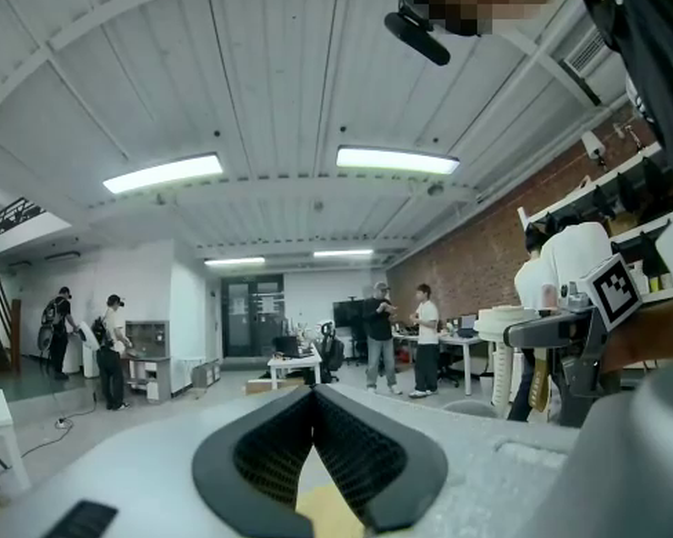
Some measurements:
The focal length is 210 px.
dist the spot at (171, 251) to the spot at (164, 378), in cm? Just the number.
218

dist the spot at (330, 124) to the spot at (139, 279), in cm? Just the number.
386

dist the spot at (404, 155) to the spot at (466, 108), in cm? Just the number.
84

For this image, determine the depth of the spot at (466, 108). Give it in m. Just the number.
1.58

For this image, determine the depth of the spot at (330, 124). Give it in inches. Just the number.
69

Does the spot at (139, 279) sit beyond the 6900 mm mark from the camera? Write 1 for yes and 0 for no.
0

